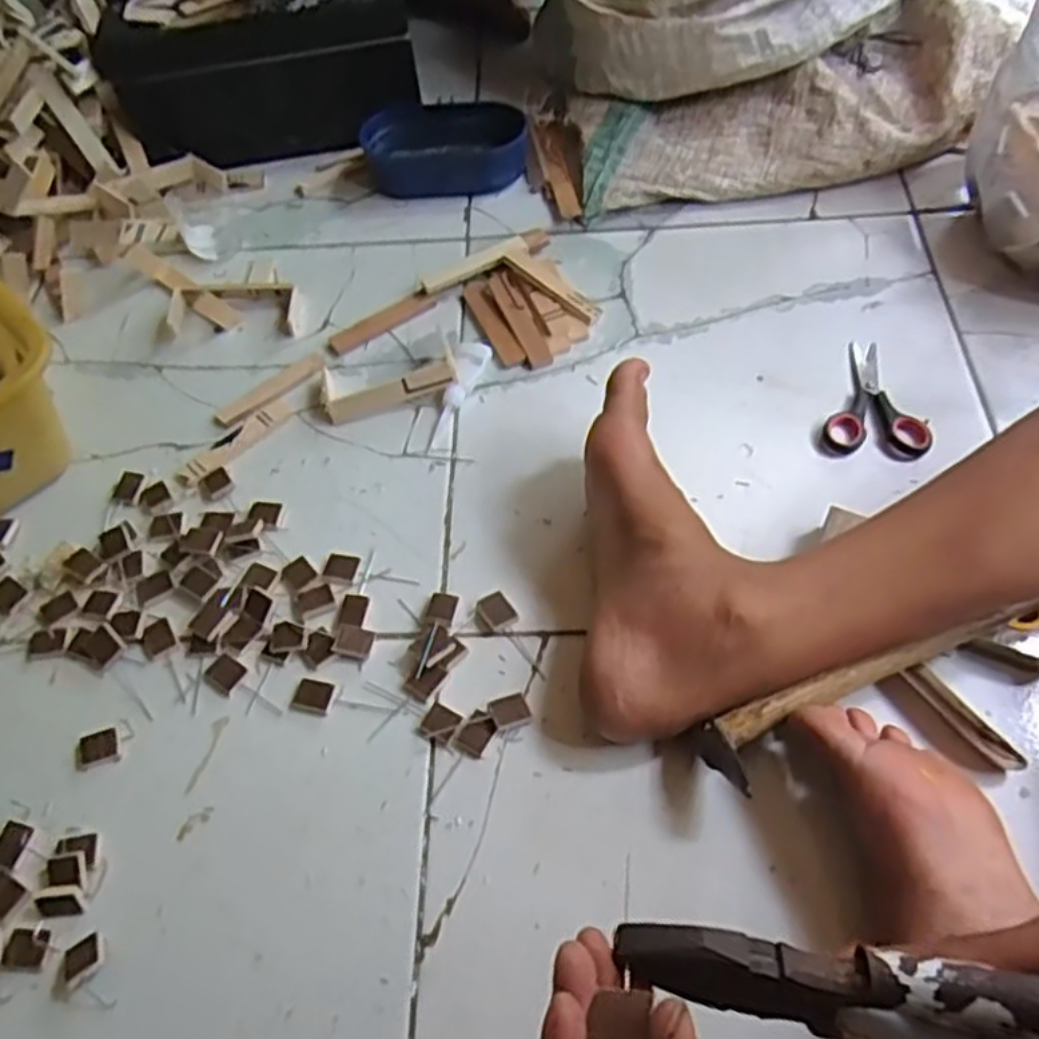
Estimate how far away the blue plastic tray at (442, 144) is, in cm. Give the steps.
Endpoints: (361, 150), (527, 146)
Actual size ~ 16.0 cm
Size in pixels = sqrt((527 - 361)**2 + (150 - 146)**2) = 166 px
Focal length ~ 850 px
Depth = focal length * actual size / size in pixels = 850 * 16.0 / 166 = 81.9 cm
